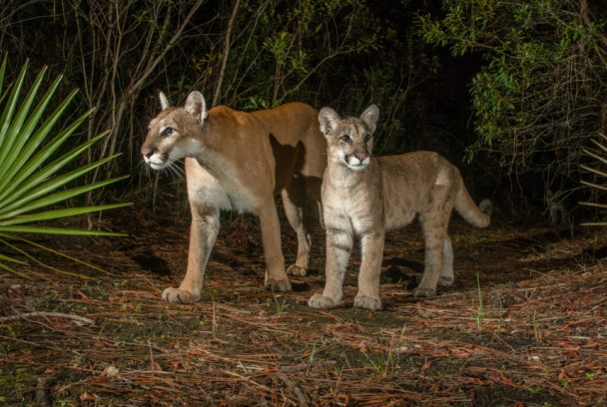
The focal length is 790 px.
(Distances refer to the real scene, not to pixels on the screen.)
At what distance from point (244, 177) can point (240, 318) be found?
1.41 m

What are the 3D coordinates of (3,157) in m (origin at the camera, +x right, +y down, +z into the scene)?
(-1.83, -0.28, 4.80)

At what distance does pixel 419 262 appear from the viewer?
7918 mm

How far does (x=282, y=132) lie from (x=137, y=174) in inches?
111

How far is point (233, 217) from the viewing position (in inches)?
365

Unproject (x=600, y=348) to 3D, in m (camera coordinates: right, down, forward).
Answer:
(1.59, 0.78, 4.23)

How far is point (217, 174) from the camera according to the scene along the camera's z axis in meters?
6.00

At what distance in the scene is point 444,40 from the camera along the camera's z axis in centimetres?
793

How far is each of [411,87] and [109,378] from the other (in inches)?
329

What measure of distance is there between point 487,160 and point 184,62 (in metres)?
4.83

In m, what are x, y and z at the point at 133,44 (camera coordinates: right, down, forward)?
(-2.00, -1.87, 9.28)

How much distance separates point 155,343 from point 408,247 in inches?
196

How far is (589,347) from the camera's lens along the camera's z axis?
14.0 feet

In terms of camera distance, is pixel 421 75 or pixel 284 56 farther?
pixel 421 75

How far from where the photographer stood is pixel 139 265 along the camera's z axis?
274 inches

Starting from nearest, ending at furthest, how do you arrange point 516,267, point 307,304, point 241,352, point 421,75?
1. point 241,352
2. point 307,304
3. point 516,267
4. point 421,75

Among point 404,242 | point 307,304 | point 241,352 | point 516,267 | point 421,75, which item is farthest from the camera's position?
point 421,75

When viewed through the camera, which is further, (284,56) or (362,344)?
(284,56)

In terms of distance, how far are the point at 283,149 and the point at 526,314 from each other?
8.71 ft

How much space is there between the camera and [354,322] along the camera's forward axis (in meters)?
5.01

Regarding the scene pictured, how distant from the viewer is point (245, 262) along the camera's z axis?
298 inches

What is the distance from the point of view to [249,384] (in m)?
3.78

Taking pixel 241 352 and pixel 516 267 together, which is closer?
pixel 241 352
